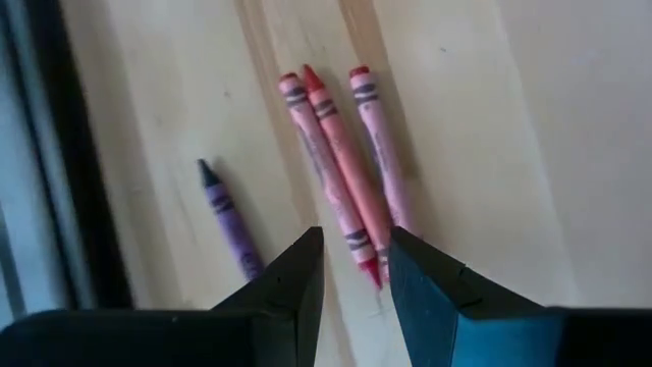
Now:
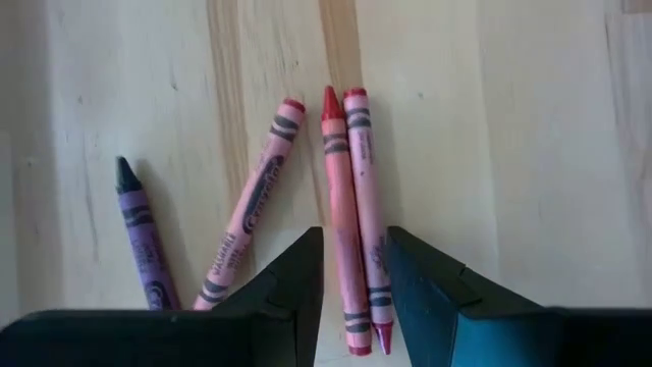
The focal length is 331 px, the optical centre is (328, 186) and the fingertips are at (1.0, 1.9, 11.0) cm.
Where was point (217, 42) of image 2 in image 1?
[255, 50]
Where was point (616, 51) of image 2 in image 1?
out of view
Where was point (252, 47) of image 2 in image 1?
[284, 45]
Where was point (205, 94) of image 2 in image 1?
[252, 95]
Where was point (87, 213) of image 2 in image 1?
[181, 212]
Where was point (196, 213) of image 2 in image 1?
[266, 194]
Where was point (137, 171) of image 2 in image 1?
[214, 168]
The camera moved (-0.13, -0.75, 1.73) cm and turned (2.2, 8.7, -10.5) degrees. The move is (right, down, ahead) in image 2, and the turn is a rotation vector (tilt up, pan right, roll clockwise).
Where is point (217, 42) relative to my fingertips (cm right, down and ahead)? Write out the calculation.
Match in image 1: (255, 50)
Lens distortion: small, but there's too little parallax to triangulate reliably
Depth by eye ≈ 11.5 cm
Right of the camera = (x - centre x) * depth / focal length = (217 - 328) * 11.5 / 331 = -3.9 cm
Down from the camera = (y - centre y) * depth / focal length = (42 - 186) * 11.5 / 331 = -5.0 cm
From the fingertips = (right, down, depth) - fingertips = (-3.9, -5.0, 11.5) - (1.0, 1.9, 11.0) = (-4.9, -6.9, 0.5) cm
Between the fingers? no
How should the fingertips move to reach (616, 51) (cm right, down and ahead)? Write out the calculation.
Match in image 1: out of view, so can't triangulate
Depth by eye ≈ 11.4 cm
Right of the camera ≈ 10.1 cm
Down from the camera ≈ -4.7 cm
From the fingertips = (right, down, depth) - fingertips = (10.1, -4.7, 11.4) - (1.0, 1.9, 11.0) = (9.1, -6.6, 0.4) cm
Between the fingers? no
